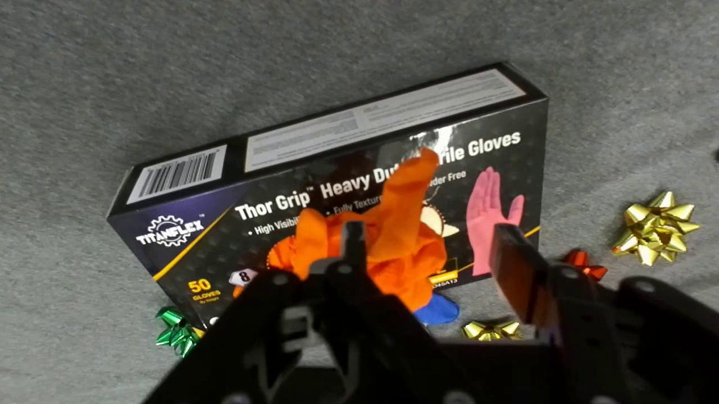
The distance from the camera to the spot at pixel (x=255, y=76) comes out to nine inches.
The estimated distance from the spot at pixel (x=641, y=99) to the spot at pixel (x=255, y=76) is ten inches.
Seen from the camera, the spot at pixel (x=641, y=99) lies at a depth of eleven inches.
